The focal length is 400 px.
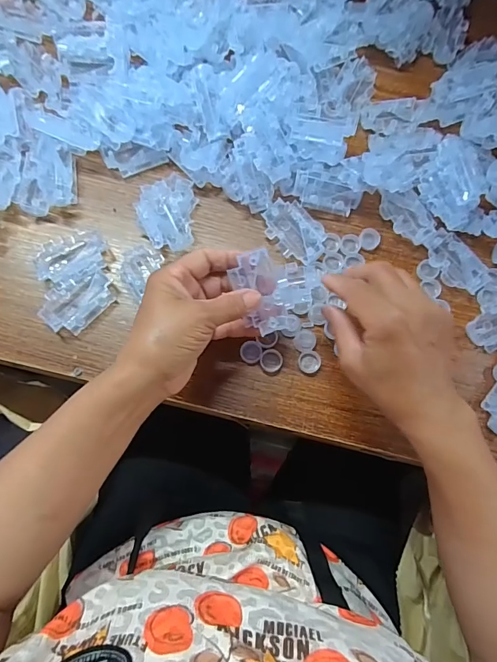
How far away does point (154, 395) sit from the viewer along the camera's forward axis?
0.953 ft

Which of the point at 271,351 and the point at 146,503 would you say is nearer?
the point at 271,351

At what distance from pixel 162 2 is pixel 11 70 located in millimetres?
175

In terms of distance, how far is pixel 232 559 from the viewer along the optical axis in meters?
0.33

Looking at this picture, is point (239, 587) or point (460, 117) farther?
point (460, 117)

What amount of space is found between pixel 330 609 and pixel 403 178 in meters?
0.39

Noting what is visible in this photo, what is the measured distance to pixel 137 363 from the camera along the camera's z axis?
0.27 meters

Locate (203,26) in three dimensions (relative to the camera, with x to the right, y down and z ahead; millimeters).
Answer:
(-47, -319, 437)

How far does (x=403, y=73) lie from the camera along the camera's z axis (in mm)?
476

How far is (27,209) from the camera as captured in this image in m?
0.40

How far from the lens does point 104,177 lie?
42.4 centimetres

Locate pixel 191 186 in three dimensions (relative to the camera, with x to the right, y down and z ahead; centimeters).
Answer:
(-5.7, -14.3, 40.8)

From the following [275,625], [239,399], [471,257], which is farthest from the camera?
[471,257]

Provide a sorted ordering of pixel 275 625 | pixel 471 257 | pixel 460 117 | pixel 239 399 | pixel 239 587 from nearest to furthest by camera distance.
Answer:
pixel 275 625 → pixel 239 587 → pixel 239 399 → pixel 471 257 → pixel 460 117

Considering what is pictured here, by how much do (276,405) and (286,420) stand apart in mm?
17

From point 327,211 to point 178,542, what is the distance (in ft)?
1.17

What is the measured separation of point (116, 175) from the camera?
1.386 feet

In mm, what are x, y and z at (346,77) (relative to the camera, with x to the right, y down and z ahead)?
(107, -274, 448)

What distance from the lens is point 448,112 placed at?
0.45 meters

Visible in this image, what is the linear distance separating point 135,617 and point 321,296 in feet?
0.95

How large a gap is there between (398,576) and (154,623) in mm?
340

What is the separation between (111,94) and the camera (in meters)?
0.40

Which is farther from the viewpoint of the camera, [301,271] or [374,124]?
[374,124]
